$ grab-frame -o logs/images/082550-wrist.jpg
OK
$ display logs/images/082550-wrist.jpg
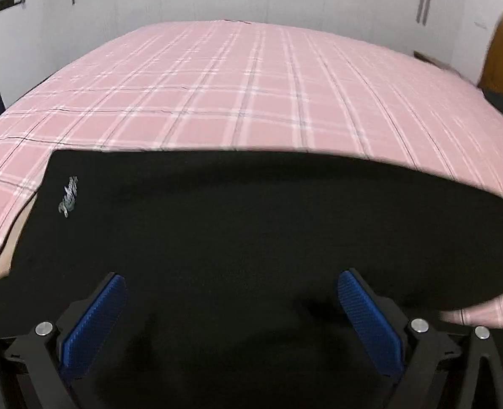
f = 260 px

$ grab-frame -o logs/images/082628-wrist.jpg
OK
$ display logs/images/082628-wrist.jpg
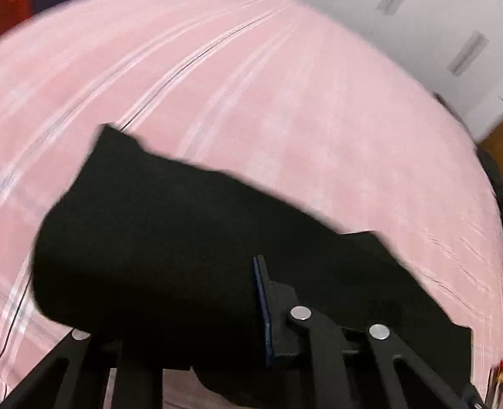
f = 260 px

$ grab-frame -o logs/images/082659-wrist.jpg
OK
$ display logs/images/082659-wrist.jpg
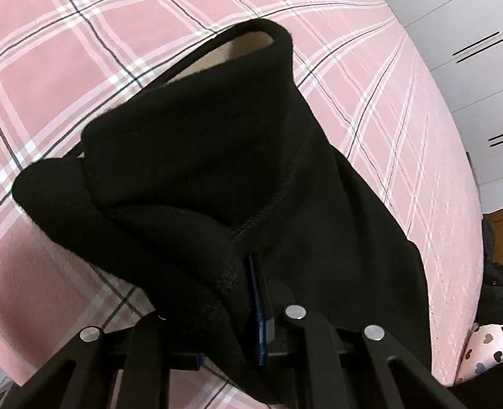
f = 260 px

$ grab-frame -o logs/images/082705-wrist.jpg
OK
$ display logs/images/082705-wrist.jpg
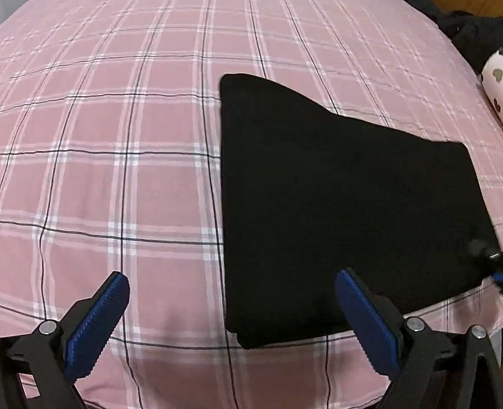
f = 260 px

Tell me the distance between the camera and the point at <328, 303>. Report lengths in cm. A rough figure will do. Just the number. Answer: 18
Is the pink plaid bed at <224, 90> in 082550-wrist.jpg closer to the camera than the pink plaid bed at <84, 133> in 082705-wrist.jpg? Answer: no
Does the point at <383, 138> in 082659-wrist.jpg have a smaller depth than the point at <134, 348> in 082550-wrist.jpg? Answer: no
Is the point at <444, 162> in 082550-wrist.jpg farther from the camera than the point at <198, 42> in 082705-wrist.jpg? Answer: yes
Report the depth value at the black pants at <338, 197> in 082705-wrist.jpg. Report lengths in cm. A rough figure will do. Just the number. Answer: 23
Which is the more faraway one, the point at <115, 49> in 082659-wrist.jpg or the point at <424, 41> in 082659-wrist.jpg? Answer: point at <424, 41> in 082659-wrist.jpg
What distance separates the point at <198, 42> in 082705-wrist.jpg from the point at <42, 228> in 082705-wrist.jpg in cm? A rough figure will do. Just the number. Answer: 30
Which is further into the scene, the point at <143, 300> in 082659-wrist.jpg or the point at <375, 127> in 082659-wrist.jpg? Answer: point at <375, 127> in 082659-wrist.jpg
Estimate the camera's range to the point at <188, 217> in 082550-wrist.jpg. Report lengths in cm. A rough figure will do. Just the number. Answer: 24
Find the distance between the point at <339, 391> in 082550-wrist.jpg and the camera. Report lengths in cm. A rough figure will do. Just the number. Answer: 14
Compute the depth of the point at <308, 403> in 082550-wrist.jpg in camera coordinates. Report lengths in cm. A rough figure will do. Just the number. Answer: 13
